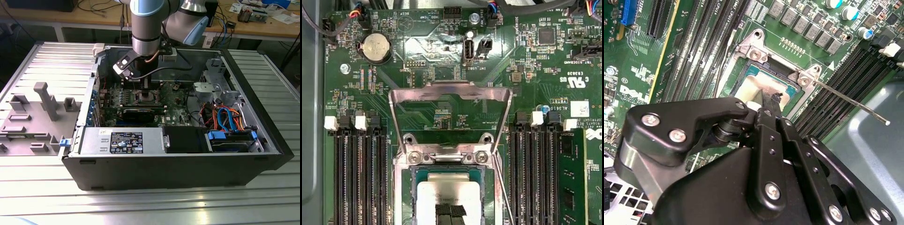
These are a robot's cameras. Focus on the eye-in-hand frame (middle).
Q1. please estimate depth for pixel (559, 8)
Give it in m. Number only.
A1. 0.182

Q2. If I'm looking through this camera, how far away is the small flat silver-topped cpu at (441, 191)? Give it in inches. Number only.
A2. 6.3

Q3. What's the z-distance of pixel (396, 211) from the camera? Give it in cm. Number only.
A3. 16.6

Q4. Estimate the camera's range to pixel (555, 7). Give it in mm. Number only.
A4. 175

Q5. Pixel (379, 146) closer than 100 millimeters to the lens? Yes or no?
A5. no

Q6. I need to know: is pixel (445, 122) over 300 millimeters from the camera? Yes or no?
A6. no

